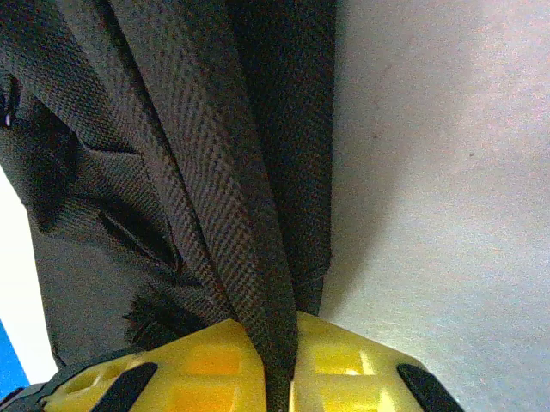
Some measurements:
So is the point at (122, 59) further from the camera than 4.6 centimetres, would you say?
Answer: Yes.
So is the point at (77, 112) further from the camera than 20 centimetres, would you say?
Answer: No.
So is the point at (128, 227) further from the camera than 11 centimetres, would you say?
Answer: Yes.
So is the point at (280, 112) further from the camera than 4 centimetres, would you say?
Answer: Yes.
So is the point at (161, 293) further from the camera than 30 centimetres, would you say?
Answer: No.
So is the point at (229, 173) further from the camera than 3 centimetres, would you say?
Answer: Yes.
